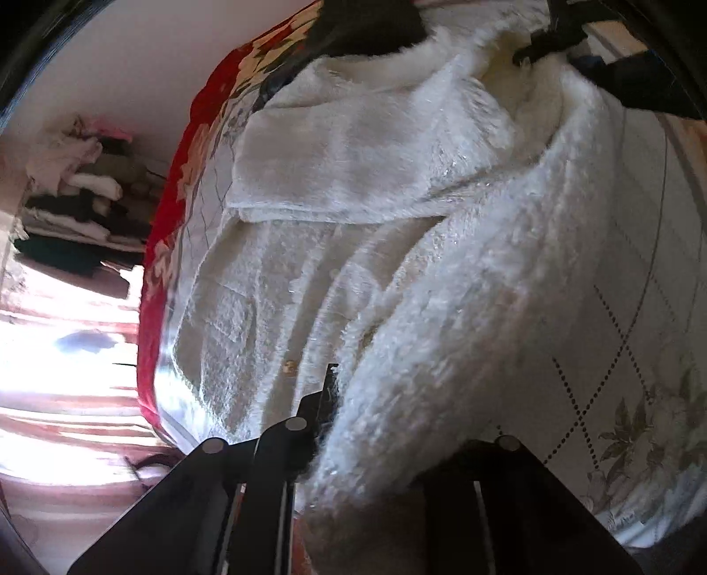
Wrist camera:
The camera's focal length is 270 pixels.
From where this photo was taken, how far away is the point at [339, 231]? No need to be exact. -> The depth is 0.25m.
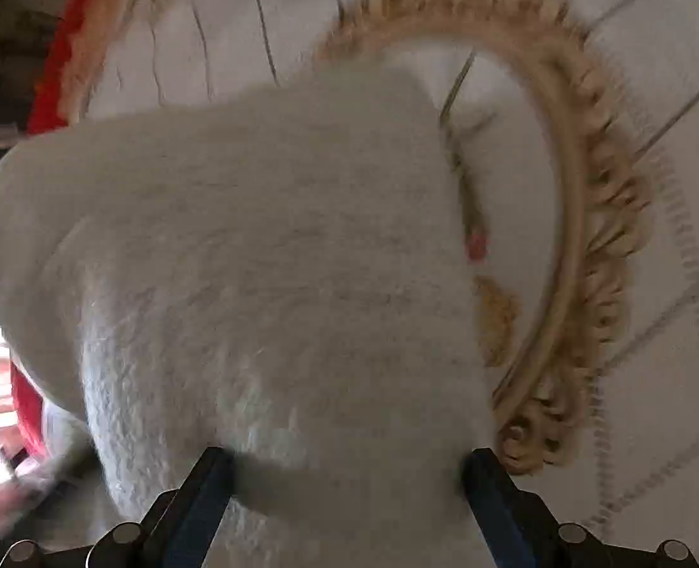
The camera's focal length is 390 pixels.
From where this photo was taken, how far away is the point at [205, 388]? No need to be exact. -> The depth is 0.11m.
